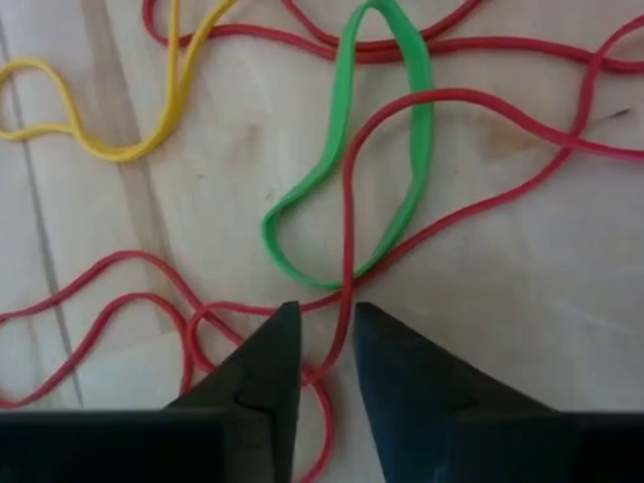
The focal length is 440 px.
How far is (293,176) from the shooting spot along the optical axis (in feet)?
0.390

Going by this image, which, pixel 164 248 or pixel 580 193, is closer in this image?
pixel 580 193

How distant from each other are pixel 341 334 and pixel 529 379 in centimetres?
4.4

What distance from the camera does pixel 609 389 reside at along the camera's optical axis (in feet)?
0.320

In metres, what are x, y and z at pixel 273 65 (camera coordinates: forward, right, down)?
(0.123, -0.014, -0.050)

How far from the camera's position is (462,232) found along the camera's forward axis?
108 millimetres

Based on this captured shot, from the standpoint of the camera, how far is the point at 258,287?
0.118 meters

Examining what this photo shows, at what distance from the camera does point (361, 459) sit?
10.7 cm

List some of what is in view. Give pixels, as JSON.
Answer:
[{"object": "green band", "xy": [393, 148]}]

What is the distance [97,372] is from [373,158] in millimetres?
103

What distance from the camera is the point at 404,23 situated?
0.109m

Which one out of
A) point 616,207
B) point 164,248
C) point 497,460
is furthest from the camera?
point 164,248

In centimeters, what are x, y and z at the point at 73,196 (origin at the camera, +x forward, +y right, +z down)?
(13.5, -8.1, -1.5)

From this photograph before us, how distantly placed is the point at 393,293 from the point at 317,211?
2.9cm

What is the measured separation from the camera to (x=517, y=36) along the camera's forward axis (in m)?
0.109

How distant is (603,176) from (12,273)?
17.3cm

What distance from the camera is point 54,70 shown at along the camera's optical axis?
14.3 centimetres
